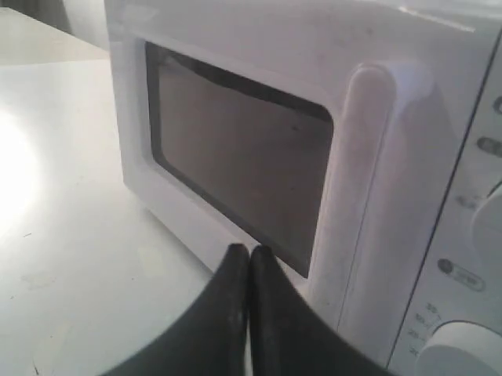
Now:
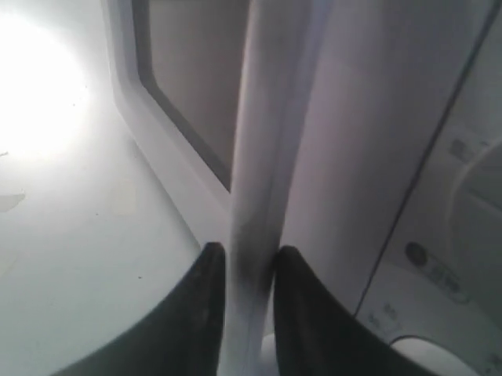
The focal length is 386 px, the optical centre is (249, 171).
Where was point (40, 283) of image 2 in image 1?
[92, 327]
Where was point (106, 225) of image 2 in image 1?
[133, 272]
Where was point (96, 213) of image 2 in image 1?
[121, 263]
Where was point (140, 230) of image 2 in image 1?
[163, 272]
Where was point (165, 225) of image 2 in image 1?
[184, 266]
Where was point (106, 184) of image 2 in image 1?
[121, 238]
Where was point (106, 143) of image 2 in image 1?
[109, 203]
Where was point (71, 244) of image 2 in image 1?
[108, 291]
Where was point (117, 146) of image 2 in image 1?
[119, 204]
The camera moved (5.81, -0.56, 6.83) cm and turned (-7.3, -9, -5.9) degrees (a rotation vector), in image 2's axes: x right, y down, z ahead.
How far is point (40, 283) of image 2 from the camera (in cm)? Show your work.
In image 1: (92, 327)
Lens distortion: small
Without the rotation = (92, 327) rotated by (7.3, 9, 5.9) degrees = (152, 254)
Disparity in x = 152 - 40 = 112 px
Pixels from centre = 152 - 249 = -97 px
Depth = (focal length * move right - pixels from centre * move ahead) / disparity = (386 * 5.81 - (-97) * 6.83) / 112 = (2242.66 - (-662.51)) / 112 = 2905.17 / 112 = 25.9 cm
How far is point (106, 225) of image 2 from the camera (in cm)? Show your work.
In image 1: (133, 272)
Lens distortion: small
Without the rotation = (133, 272) rotated by (7.3, 9, 5.9) degrees = (192, 210)
Disparity in x = 192 - 106 = 86 px
Pixels from centre = 192 - 249 = -57 px
Depth = (focal length * move right - pixels from centre * move ahead) / disparity = (386 * 5.81 - (-57) * 6.83) / 86 = (2242.66 - (-389.31)) / 86 = 2631.97 / 86 = 30.6 cm
